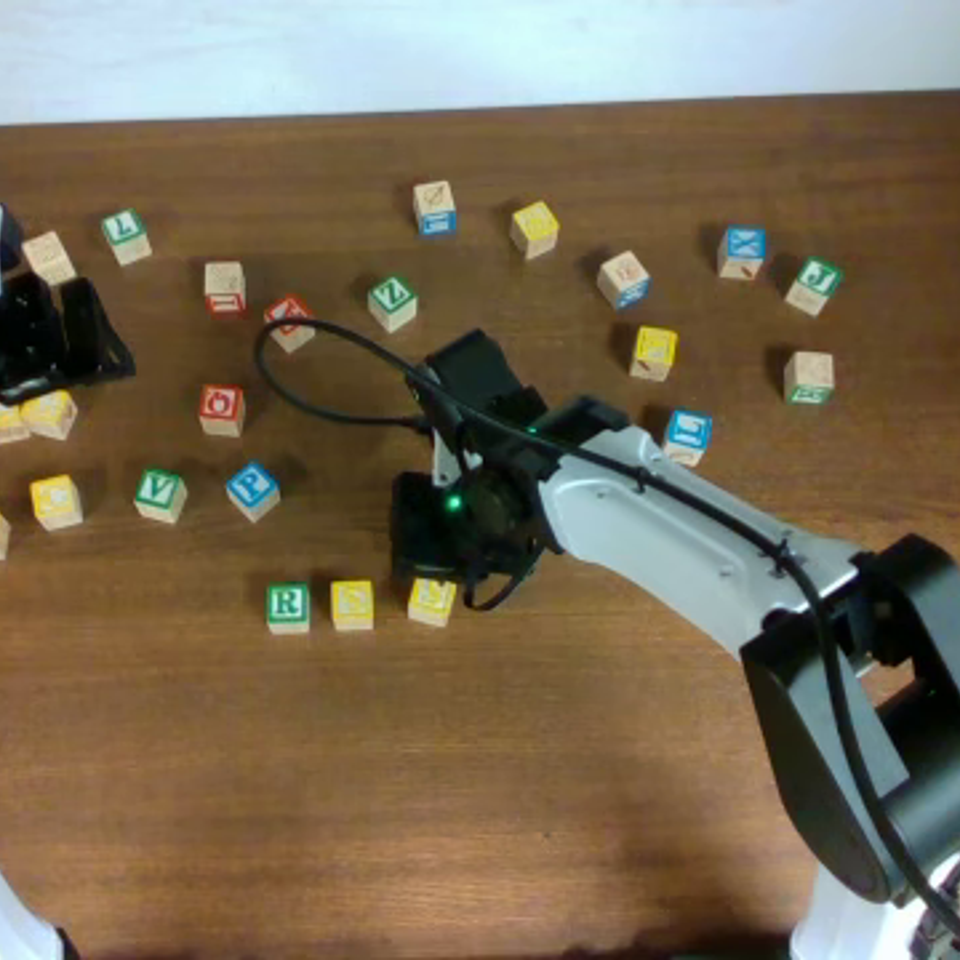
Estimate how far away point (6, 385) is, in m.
0.710
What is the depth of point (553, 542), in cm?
66.2
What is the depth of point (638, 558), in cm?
59.2
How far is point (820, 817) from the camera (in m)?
0.501
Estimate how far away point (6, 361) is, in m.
0.710
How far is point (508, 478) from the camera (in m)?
0.673
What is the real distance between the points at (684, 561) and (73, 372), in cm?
37.9
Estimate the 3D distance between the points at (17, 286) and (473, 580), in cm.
35.3
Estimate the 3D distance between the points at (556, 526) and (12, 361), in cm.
33.0
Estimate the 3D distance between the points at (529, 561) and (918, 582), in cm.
37.5
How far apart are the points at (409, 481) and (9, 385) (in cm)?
26.5
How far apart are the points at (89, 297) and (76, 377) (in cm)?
5.3
